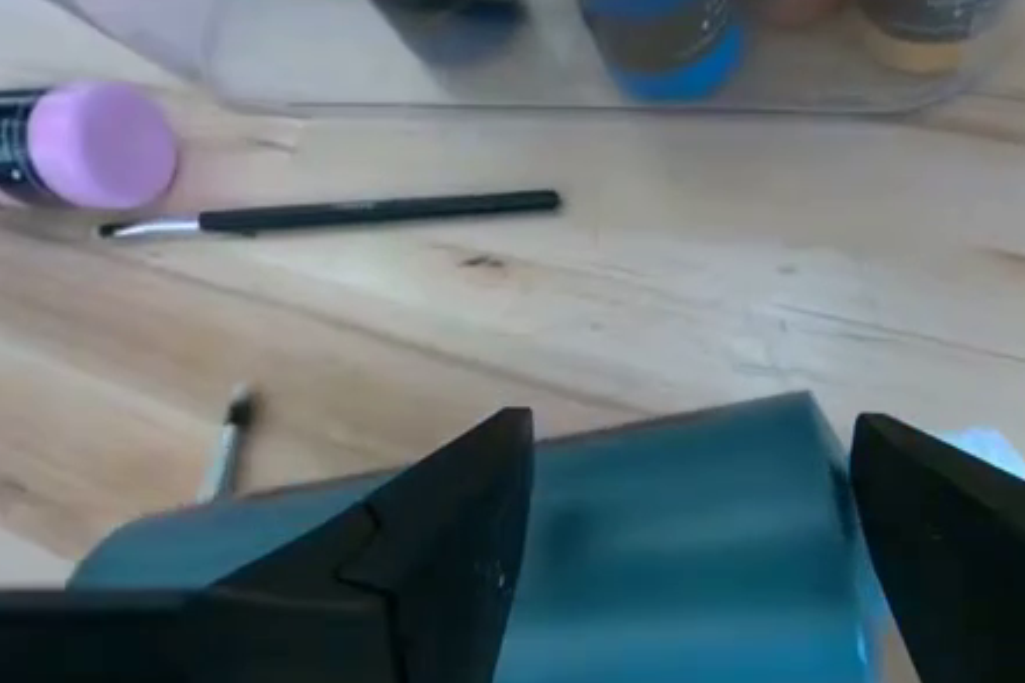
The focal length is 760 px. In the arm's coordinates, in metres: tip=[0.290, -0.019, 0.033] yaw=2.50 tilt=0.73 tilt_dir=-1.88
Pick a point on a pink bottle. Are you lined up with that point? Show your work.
Pink bottle: at (38, 142)
Spot straight below the gripper: (703, 445)
Offset right in the image ~ -0.171 m
Offset up in the image ~ 0.085 m
Image right, in the arm's axes = (cos(yaw), sin(yaw)) = (cos(2.50), sin(2.50)) = (-0.801, 0.598)
Image up, in the arm's axes = (-sin(yaw), cos(yaw)) = (-0.598, -0.801)
Move = offset right * image right + offset up * image up = -0.171 * (-0.801, 0.598) + 0.085 * (-0.598, -0.801) = (0.086, -0.170) m
Goal = tip + move = (0.290, -0.019) + (0.086, -0.170) = (0.376, -0.189) m
Distance to move = sqrt(0.086**2 + (-0.170)**2) = 0.191 m
Lined up (within 0.02 m)? 0.191 >= 0.02, so no
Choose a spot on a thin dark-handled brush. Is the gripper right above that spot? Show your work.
Thin dark-handled brush: at (333, 214)
Spot straight below the gripper: (703, 445)
Offset right in the image ~ -0.104 m
Offset up in the image ~ 0.071 m
Image right, in the arm's axes = (cos(yaw), sin(yaw)) = (cos(2.50), sin(2.50)) = (-0.801, 0.598)
Image up, in the arm's axes = (-sin(yaw), cos(yaw)) = (-0.598, -0.801)
Move = offset right * image right + offset up * image up = -0.104 * (-0.801, 0.598) + 0.071 * (-0.598, -0.801) = (0.041, -0.119) m
Goal = tip + move = (0.290, -0.019) + (0.041, -0.119) = (0.331, -0.138) m
Distance to move = sqrt(0.041**2 + (-0.119)**2) = 0.126 m
Lined up (within 0.02 m)? 0.126 >= 0.02, so no
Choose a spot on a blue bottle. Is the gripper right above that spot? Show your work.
Blue bottle: at (647, 530)
Spot straight below the gripper: (703, 445)
Offset right in the image ~ -0.007 m
Offset up in the image ~ -0.013 m
Image right, in the arm's axes = (cos(yaw), sin(yaw)) = (cos(2.50), sin(2.50)) = (-0.801, 0.598)
Image up, in the arm's axes = (-sin(yaw), cos(yaw)) = (-0.598, -0.801)
Move = offset right * image right + offset up * image up = -0.007 * (-0.801, 0.598) + (-0.013) * (-0.598, -0.801) = (0.013, 0.006) m
Goal = tip + move = (0.290, -0.019) + (0.013, 0.006) = (0.303, -0.013) m
Distance to move = sqrt(0.013**2 + 0.006**2) = 0.014 m
Lined up (within 0.02 m)? 0.014 < 0.02, so yes
